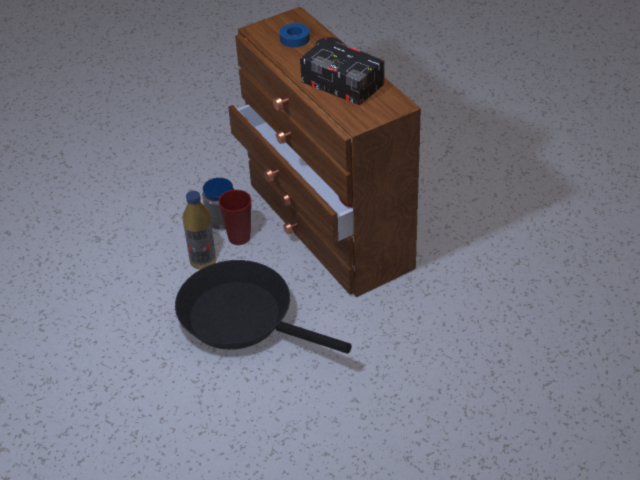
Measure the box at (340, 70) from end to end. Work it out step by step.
True span ~ 16.3 cm
Opposite edges: (302, 56), (381, 86)
Span in the image = sqrt((381 - 302)**2 + (86 - 56)**2) = 85 px
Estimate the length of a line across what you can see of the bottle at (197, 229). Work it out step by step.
True span ~ 5.5 cm
Opposite edges: (185, 232), (211, 227)
Span in the image = sqrt((211 - 185)**2 + (232 - 227)**2) = 26 px
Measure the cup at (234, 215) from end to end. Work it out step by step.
True span ~ 12.1 cm
Opposite edges: (234, 190), (234, 244)
Span in the image = 244 - 190 = 54 px
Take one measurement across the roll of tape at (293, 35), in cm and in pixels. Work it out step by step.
True span ~ 6.0 cm
Opposite edges: (280, 35), (309, 35)
Span in the image = 309 - 280 = 29 px
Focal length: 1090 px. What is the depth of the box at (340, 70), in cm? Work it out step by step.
Depth = focal length * true span / span in the image = 1090 * 16.3 / 85 = 209.0 cm
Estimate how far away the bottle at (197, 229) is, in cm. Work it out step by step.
Depth = focal length * true span / span in the image = 1090 * 5.5 / 26 = 230.6 cm
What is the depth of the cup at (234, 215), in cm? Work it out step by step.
Depth = focal length * true span / span in the image = 1090 * 12.1 / 54 = 244.2 cm
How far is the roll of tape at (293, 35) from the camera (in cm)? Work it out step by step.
Depth = focal length * true span / span in the image = 1090 * 6.0 / 29 = 225.5 cm
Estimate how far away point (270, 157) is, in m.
2.299
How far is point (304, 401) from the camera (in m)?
2.117
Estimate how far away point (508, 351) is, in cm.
218.9
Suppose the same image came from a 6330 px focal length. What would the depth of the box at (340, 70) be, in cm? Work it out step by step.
Depth = focal length * true span / span in the image = 6330 * 16.3 / 85 = 1213.9 cm
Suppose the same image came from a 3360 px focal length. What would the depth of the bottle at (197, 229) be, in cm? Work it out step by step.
Depth = focal length * true span / span in the image = 3360 * 5.5 / 26 = 710.8 cm
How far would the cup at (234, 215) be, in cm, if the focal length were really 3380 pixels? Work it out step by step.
Depth = focal length * true span / span in the image = 3380 * 12.1 / 54 = 757.4 cm
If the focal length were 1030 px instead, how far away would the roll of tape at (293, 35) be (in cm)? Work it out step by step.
Depth = focal length * true span / span in the image = 1030 * 6.0 / 29 = 213.1 cm
